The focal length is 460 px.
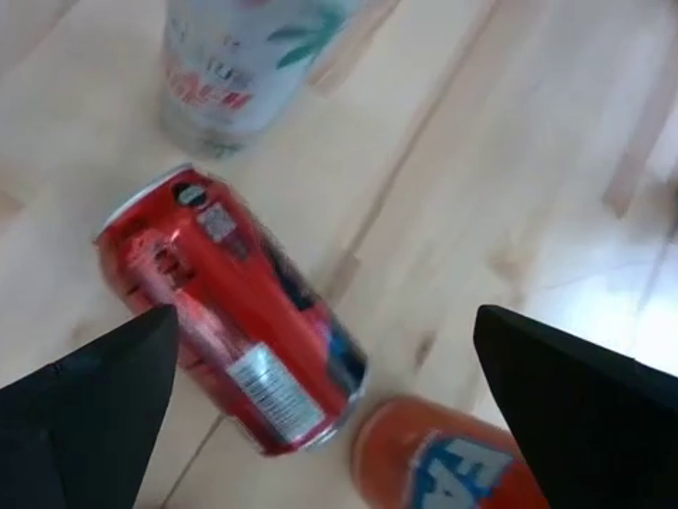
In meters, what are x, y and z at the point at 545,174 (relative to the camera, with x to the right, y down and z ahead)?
(0.140, -0.054, 0.325)

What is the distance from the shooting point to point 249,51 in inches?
4.96

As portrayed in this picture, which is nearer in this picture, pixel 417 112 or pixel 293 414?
pixel 293 414

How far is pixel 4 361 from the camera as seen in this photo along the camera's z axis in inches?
7.44

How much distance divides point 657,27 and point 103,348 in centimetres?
46.9

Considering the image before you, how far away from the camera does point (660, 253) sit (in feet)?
1.191

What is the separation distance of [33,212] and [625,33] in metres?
0.426

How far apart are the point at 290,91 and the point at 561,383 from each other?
127 millimetres

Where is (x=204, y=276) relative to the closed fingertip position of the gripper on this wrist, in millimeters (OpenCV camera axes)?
(-46, -10, 40)

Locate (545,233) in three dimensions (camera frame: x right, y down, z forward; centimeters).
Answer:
(13.7, -1.4, 32.0)

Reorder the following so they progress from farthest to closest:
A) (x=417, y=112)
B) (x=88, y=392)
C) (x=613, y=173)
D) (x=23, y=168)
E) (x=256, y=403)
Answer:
1. (x=613, y=173)
2. (x=417, y=112)
3. (x=23, y=168)
4. (x=256, y=403)
5. (x=88, y=392)

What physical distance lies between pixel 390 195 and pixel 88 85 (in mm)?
171

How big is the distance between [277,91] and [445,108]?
0.559 ft

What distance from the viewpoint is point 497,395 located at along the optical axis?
10.1 cm

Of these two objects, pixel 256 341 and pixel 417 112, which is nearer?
pixel 256 341

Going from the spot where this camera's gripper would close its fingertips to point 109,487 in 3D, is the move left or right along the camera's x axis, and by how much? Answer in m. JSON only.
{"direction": "left", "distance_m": 0.037}

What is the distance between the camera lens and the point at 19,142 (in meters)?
0.198

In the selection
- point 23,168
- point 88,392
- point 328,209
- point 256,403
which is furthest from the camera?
point 328,209

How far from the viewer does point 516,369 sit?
0.094 metres

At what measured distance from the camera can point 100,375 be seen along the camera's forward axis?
2.65 inches

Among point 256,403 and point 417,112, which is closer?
point 256,403

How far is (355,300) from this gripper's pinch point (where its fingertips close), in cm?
15.0

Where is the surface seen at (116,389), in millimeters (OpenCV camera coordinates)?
(-37, 22, 72)

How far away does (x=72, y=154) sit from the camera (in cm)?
20.7

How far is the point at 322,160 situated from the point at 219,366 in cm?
14.2

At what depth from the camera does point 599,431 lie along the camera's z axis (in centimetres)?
7.4

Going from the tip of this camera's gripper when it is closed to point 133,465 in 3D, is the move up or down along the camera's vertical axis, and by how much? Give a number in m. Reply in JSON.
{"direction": "down", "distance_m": 0.020}
